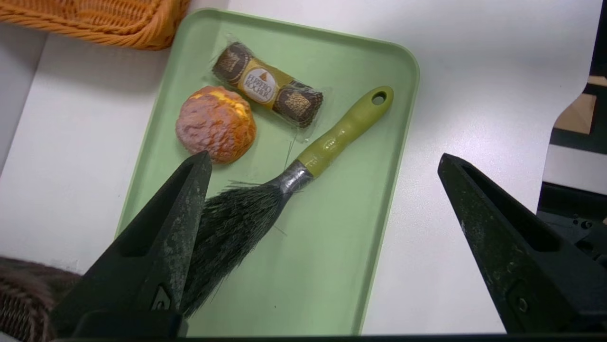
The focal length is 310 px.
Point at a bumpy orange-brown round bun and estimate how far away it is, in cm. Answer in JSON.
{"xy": [216, 128], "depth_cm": 27.3}
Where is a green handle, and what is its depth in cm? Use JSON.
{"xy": [317, 157], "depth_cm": 29.2}
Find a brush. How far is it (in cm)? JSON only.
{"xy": [241, 213], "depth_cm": 23.7}
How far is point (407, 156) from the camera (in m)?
0.314
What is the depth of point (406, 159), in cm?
31.3
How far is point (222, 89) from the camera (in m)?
0.303
